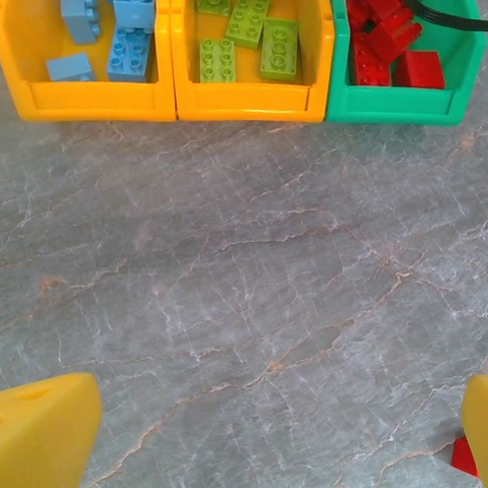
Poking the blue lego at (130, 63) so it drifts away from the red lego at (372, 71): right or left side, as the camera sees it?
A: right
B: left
A
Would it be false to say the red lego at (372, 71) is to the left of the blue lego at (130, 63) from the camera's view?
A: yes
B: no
A
